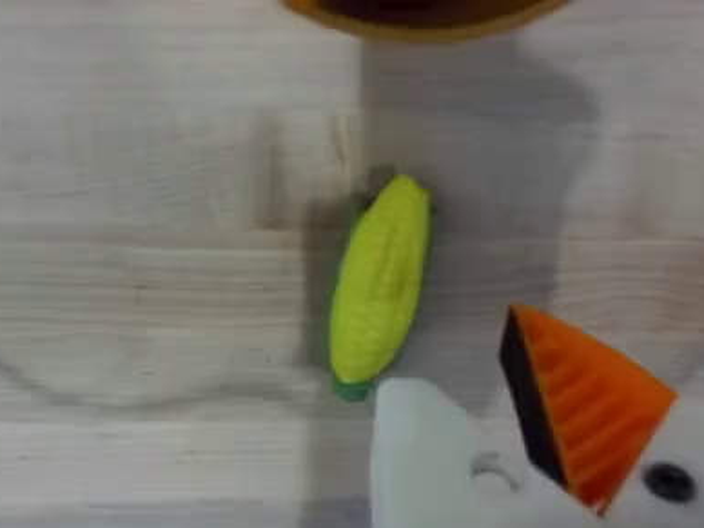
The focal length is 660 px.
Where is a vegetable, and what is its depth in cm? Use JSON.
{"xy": [378, 282], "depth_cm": 25.8}
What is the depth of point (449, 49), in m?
0.256
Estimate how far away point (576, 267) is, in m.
0.291
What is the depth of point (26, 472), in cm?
30.0
